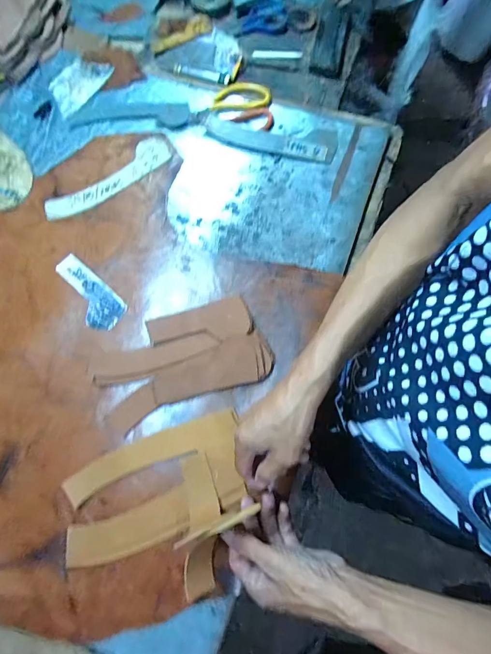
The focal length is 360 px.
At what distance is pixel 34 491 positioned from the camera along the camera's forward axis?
43.3 cm

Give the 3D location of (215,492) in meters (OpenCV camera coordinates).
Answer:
(-0.035, 0.193, 0.421)

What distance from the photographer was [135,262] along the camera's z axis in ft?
1.686

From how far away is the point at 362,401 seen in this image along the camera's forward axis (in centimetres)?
38.5

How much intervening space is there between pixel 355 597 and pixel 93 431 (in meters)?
0.332

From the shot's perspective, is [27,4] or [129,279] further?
[27,4]

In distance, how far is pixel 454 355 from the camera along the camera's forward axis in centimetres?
25.5

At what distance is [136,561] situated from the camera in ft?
1.326

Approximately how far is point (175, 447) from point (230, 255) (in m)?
0.269

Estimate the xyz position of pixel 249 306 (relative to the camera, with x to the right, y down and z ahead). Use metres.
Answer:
(0.006, -0.027, 0.490)

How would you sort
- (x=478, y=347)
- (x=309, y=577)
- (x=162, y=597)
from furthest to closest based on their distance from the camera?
1. (x=162, y=597)
2. (x=309, y=577)
3. (x=478, y=347)

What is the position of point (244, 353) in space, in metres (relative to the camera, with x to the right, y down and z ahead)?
(-0.002, 0.033, 0.459)

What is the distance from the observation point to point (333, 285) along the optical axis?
489 mm

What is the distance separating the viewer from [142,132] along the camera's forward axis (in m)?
0.582

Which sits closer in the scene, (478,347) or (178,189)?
(478,347)

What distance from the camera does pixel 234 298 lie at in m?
0.484

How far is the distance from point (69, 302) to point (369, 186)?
0.462 m

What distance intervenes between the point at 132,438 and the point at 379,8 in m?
1.121

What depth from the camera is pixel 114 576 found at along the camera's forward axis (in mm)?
401

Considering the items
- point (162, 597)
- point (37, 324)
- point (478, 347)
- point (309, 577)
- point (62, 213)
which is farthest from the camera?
point (62, 213)

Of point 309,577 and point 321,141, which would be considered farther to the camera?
point 321,141

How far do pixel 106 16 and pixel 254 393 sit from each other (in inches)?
29.56

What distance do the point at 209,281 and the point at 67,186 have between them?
10.77 inches
